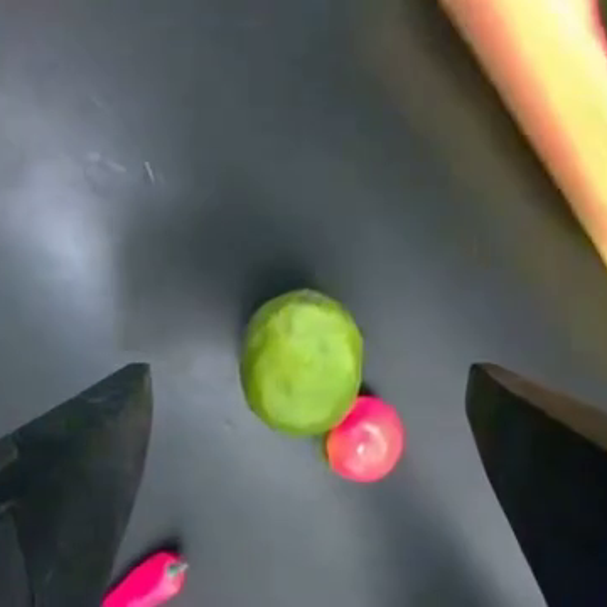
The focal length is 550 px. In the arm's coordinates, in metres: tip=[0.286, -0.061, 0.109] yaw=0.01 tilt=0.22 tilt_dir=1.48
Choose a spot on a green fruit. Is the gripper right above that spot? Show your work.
Green fruit: pixel (302, 358)
Spot straight below the gripper: (296, 322)
Error right in the image ≈ 0.002 m
Error up in the image ≈ -0.012 m
Image right, in the arm's axes = (cos(yaw), sin(yaw)) = (cos(0.01), sin(0.01)) = (1.000, 0.010)
Image up, in the arm's axes = (-sin(yaw), cos(yaw)) = (-0.010, 1.000)
Move = error right * image right + error up * image up = 0.002 * (1.000, 0.010) + (-0.012) * (-0.010, 1.000) = (0.002, -0.012) m
Goal = tip + move = (0.286, -0.061) + (0.002, -0.012) = (0.288, -0.073) m
Length of the move = sqrt(0.002^2 + (-0.012)^2) = 0.012 m
Lined up (within 0.02 m)? 0.012 < 0.02, so yes
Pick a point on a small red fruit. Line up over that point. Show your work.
Small red fruit: pixel (365, 440)
Spot straight below the gripper: (296, 322)
Error right in the image ≈ 0.026 m
Error up in the image ≈ -0.046 m
Image right, in the arm's axes = (cos(yaw), sin(yaw)) = (cos(0.01), sin(0.01)) = (1.000, 0.010)
Image up, in the arm's axes = (-sin(yaw), cos(yaw)) = (-0.010, 1.000)
Move = error right * image right + error up * image up = 0.026 * (1.000, 0.010) + (-0.046) * (-0.010, 1.000) = (0.026, -0.046) m
Goal = tip + move = (0.286, -0.061) + (0.026, -0.046) = (0.312, -0.107) m
Length of the move = sqrt(0.026^2 + (-0.046)^2) = 0.053 m
Lined up before moving (within 0.02 m)? 0.053 >= 0.02, so no
